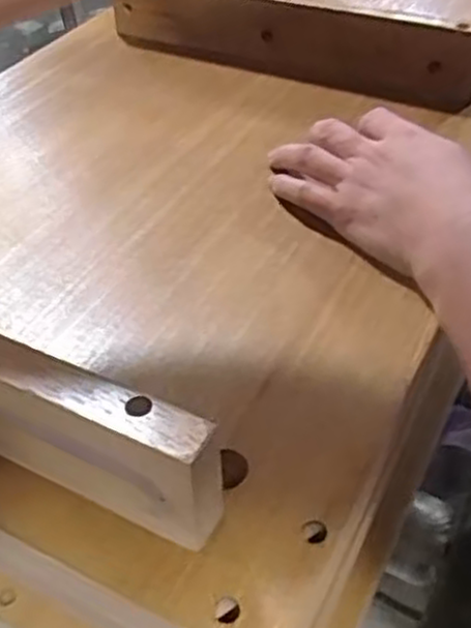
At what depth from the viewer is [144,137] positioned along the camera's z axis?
0.532 meters

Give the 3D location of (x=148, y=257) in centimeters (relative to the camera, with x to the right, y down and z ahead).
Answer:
(-4.9, -3.3, 43.9)

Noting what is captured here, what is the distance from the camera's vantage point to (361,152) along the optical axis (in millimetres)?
446

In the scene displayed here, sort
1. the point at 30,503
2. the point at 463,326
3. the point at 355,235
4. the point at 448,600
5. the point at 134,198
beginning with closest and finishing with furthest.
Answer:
1. the point at 30,503
2. the point at 463,326
3. the point at 355,235
4. the point at 134,198
5. the point at 448,600

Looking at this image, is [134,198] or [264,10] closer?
[134,198]

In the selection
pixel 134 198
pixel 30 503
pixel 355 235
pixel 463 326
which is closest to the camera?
pixel 30 503

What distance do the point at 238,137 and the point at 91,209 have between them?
0.399 ft

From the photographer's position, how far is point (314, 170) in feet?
1.477

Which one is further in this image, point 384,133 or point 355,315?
point 384,133

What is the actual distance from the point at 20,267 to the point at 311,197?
0.170 metres

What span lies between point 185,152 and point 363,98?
0.472 ft

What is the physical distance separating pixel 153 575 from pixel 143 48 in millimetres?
463

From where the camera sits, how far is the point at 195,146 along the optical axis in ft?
1.718

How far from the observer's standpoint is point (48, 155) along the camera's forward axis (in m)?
0.521

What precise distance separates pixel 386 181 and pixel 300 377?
12.8 cm

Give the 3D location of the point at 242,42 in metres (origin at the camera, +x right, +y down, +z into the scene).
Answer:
(0.006, -0.217, 0.604)

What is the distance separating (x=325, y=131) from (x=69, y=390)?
0.250 metres

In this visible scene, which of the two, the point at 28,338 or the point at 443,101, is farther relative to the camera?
the point at 443,101

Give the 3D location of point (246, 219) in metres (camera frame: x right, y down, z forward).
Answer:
(0.007, -0.057, 0.462)

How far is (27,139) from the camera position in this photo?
536 millimetres

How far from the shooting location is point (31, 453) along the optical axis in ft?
1.057

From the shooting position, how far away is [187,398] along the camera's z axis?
36.4cm

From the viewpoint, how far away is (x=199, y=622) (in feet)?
0.952
